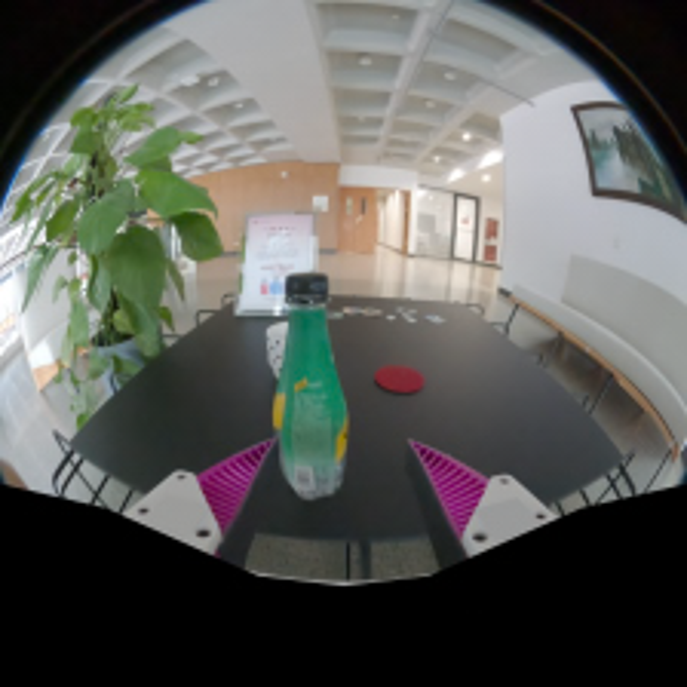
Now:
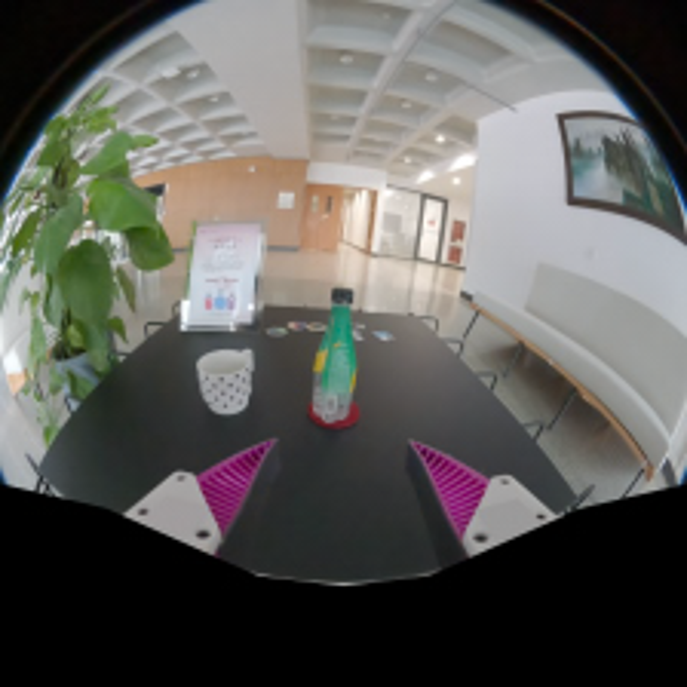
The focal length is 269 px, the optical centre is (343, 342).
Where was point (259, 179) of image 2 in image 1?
[291, 183]
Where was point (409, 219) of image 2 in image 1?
[443, 219]
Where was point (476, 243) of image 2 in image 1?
[511, 240]
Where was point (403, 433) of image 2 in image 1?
[466, 396]
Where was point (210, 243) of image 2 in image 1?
[264, 232]
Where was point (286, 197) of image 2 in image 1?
[320, 201]
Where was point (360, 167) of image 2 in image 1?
[391, 168]
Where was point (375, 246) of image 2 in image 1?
[412, 247]
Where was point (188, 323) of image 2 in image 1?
[243, 308]
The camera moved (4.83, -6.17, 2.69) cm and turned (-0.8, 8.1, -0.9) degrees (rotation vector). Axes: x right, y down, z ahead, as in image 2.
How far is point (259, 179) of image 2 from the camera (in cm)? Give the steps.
In image 1: (291, 183)
Lens distortion: too large to triangulate
Depth: about 574.1 cm
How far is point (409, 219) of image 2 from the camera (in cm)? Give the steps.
In image 1: (443, 219)
Lens distortion: too large to triangulate
Depth: about 636.9 cm
